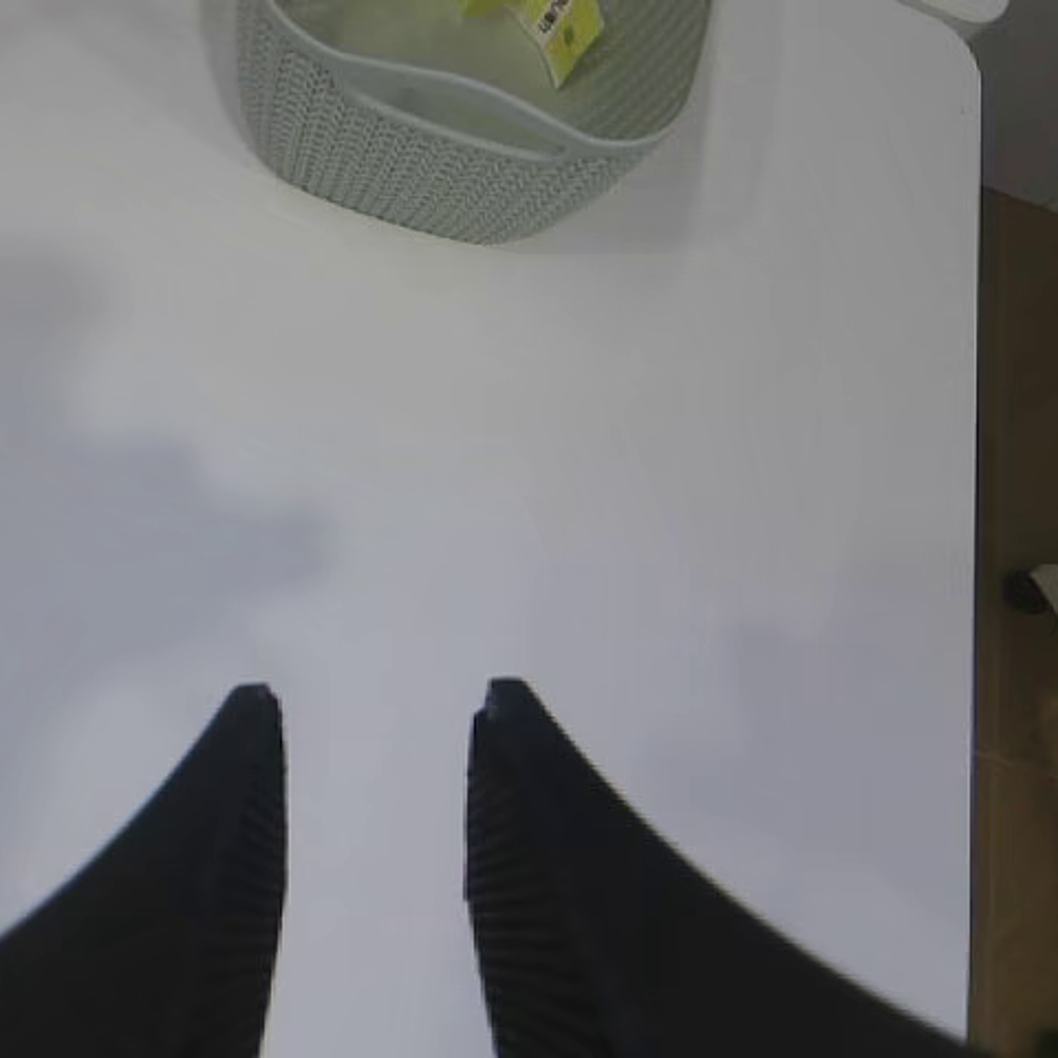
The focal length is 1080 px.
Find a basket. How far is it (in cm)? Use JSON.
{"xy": [459, 153], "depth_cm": 34.2}
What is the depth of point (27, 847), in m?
0.31
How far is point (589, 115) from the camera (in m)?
0.43
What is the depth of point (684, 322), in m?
0.43
